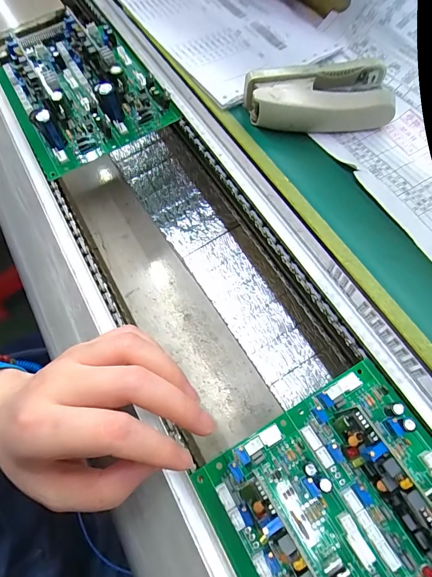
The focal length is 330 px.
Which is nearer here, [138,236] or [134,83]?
[134,83]

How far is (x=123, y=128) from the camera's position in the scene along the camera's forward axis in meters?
0.313

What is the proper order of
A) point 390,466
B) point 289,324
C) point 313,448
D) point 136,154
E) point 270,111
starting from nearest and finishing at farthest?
point 390,466 < point 313,448 < point 270,111 < point 289,324 < point 136,154

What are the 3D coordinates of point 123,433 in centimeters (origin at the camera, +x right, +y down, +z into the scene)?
(-3.7, 5.9, 13.6)

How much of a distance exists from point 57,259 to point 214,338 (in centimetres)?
16.4

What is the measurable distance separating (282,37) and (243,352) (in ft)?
1.025

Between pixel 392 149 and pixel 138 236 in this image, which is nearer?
pixel 392 149

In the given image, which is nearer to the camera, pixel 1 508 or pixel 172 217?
pixel 1 508

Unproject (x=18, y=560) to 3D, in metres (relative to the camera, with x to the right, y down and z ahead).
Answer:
(-0.148, 0.203, 0.249)

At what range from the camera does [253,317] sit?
13.27 inches

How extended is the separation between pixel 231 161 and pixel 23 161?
18.8 centimetres

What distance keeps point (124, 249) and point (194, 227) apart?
0.087m

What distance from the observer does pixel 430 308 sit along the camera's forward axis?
0.226 meters

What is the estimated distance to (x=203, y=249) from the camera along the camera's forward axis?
0.370m

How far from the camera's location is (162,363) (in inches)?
6.39

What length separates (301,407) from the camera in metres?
0.211

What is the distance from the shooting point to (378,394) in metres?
0.211

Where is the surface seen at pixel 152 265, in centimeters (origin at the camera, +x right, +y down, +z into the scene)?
(-7.1, -2.6, 37.9)

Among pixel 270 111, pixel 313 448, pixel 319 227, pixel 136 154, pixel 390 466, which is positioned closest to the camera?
pixel 390 466

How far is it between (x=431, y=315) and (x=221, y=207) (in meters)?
0.247

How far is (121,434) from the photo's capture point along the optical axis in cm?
13.5

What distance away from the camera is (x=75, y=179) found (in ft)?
1.466

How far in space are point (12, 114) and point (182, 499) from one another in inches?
15.09
